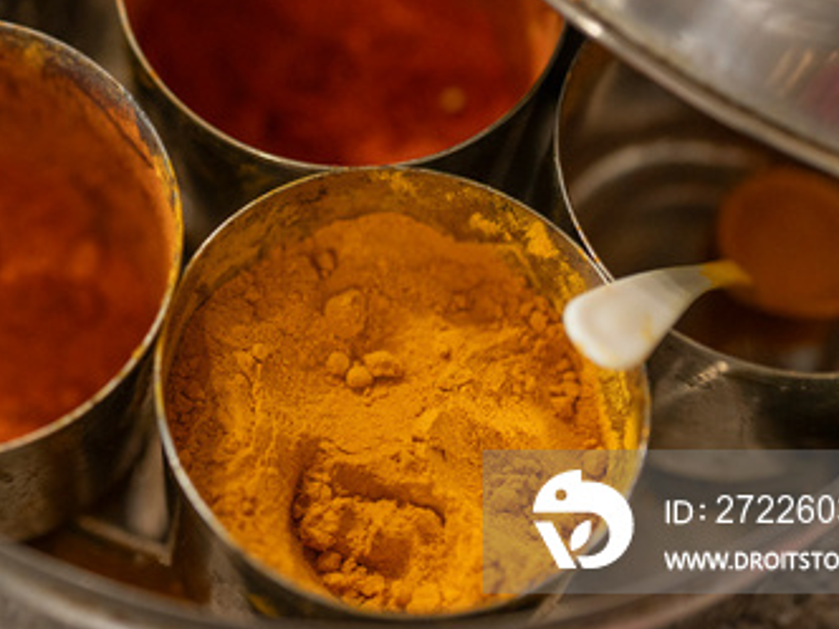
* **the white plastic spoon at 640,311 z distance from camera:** 29.2 centimetres
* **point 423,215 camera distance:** 31.6 centimetres
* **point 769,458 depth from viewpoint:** 32.3 centimetres
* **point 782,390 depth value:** 30.4 centimetres
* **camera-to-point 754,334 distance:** 34.4 centimetres
